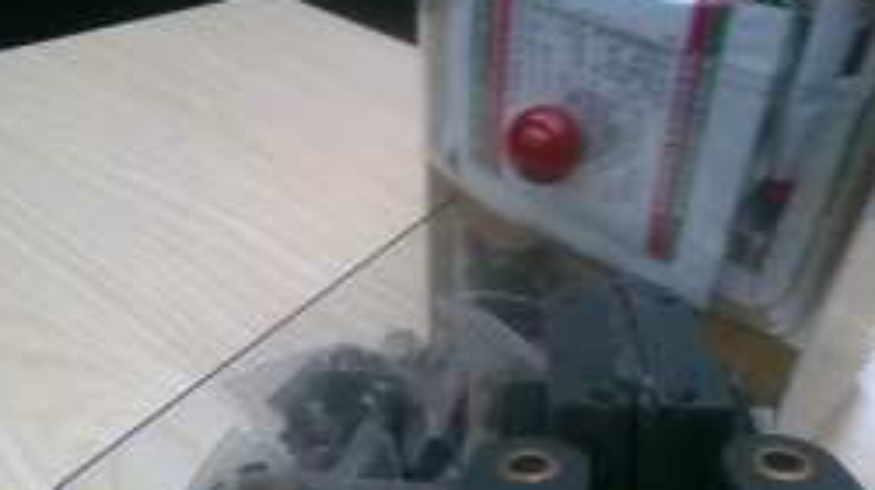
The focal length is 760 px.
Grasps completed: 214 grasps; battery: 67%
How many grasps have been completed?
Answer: 214 grasps have been completed.
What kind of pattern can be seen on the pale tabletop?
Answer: The tabletop has a light wood-grain pattern.
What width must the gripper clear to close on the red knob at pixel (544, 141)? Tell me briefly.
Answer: The red knob at pixel (544, 141): about 1.7 centimetres.
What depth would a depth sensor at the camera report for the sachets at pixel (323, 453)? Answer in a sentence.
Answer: I'd say 20.4 centimetres.
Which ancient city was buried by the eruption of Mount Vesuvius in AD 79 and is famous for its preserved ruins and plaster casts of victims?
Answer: Pompeii
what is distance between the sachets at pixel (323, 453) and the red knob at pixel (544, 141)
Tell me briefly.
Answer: Around 10.4 centimetres, point to point.
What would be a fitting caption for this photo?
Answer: A gripper near clear plastic bags of small dark parts and a clear container on a pale wooden table.
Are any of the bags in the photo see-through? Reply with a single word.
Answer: Yes
